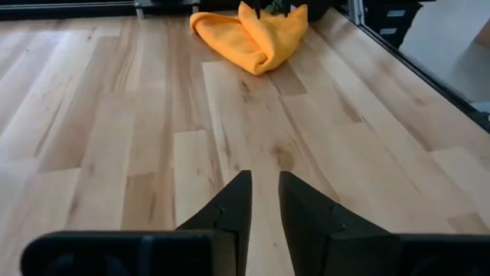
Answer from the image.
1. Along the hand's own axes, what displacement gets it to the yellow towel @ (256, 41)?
Right by 0.1 inches / up by 2.7 inches / forward by 12.4 inches
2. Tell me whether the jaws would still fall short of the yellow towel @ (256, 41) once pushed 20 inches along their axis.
No
